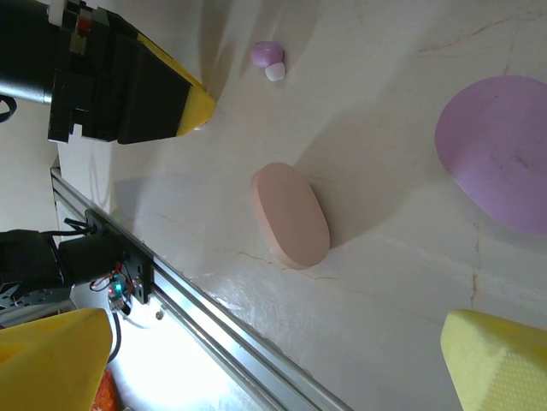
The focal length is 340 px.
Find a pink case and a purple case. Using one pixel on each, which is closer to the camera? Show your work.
Pink case: pixel (291, 215), depth: about 17.5 cm
Purple case: pixel (499, 151), depth: about 11.5 cm
Compare the depths: 11.5 < 17.5
Answer: purple case
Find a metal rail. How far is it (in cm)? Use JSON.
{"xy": [197, 317], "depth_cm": 35.2}
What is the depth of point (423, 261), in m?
0.169
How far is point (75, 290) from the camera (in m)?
0.719
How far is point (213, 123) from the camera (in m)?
0.269
